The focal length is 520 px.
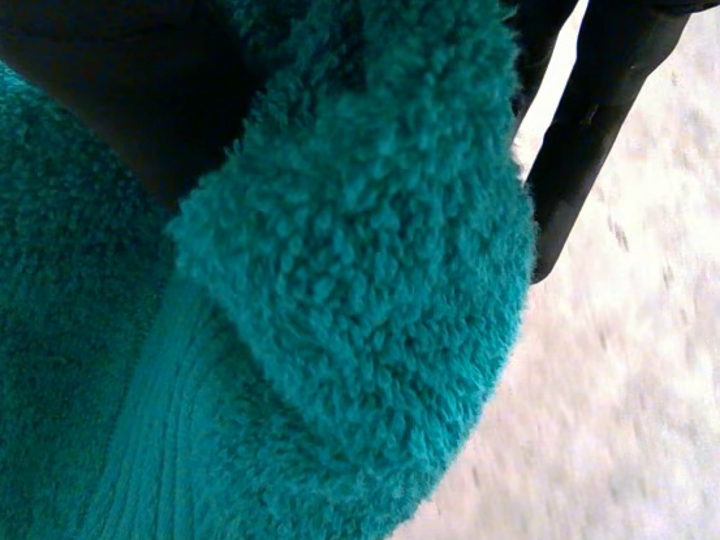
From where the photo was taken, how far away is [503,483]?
1.605ft

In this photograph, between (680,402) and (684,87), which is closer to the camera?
(680,402)

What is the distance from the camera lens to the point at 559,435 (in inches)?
20.35

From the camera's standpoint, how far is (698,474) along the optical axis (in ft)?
1.752

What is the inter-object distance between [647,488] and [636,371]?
120mm

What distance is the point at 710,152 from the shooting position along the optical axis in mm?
691

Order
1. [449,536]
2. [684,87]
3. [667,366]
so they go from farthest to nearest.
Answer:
[684,87]
[667,366]
[449,536]

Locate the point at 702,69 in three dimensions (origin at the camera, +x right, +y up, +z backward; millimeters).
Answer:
(506, 296, -743)

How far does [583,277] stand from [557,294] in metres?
0.043

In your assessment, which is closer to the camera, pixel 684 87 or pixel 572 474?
pixel 572 474

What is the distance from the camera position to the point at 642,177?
2.139ft

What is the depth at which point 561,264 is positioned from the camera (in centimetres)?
58.5

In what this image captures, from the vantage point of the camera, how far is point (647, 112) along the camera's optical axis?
0.693m

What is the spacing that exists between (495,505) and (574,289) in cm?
25.1

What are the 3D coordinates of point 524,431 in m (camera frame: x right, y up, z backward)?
(0.165, -0.162, -0.511)

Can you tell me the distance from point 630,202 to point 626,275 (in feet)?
0.332

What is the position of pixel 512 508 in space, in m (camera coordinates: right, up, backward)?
(0.145, -0.227, -0.483)

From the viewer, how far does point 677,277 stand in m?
0.612

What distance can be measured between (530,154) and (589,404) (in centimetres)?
30.0

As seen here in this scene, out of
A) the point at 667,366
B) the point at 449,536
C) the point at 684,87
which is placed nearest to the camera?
the point at 449,536

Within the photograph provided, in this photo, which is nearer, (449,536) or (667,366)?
(449,536)

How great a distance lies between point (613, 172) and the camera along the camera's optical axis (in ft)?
2.120

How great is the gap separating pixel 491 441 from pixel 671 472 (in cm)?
20.4
